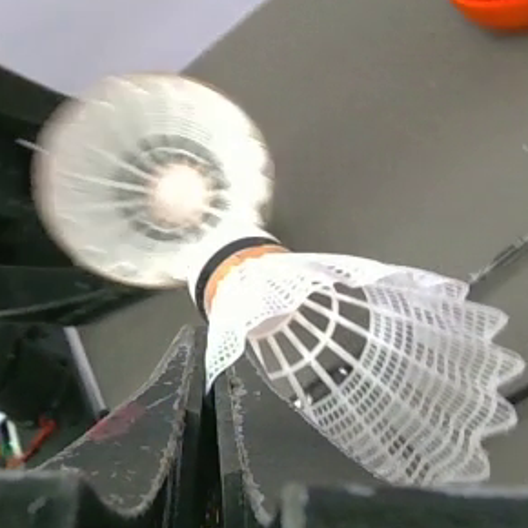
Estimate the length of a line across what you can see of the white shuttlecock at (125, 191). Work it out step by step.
True size ≈ 6.7 cm
Edges: (58, 240), (239, 108)
Size in pixels = √((239 - 58)² + (240 - 108)²) = 224 px
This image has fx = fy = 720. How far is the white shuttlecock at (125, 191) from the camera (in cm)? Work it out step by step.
Distance from the camera = focal length · true size / size in pixels = 720 · 6.7 / 224 = 21.5 cm
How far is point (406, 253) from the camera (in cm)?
51.8
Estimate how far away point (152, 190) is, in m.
0.221
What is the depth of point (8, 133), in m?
0.317
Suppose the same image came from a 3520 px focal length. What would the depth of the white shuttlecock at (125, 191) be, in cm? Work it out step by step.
Distance from the camera = focal length · true size / size in pixels = 3520 · 6.7 / 224 = 105.3 cm
